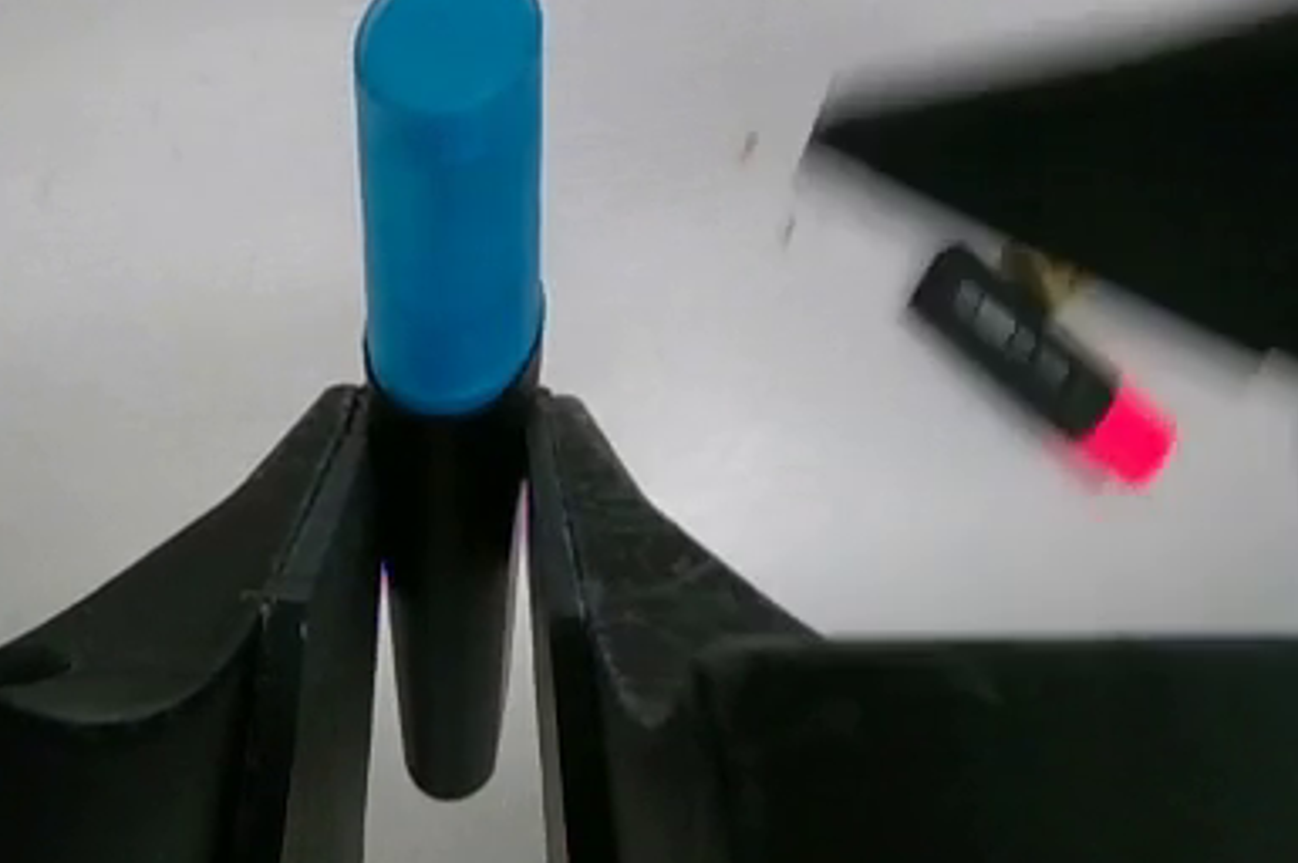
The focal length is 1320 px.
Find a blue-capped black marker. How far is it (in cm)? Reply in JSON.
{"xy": [446, 52], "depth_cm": 10.4}
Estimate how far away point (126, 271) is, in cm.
30.0
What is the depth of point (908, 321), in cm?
38.6
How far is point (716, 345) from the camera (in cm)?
36.2
